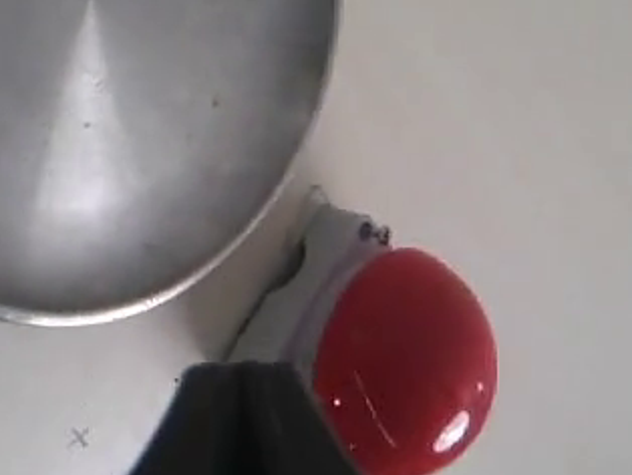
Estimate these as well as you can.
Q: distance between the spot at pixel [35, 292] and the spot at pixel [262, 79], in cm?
approx. 11.2 centimetres
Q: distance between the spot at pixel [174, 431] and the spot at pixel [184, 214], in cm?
approx. 24.0 centimetres
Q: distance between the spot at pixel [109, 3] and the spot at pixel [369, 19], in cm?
approx. 13.2 centimetres
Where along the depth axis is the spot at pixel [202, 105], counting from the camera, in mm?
approx. 335 millimetres
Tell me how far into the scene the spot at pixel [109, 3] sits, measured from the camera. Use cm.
approx. 29.8 centimetres
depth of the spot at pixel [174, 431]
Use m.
approx. 0.097 metres
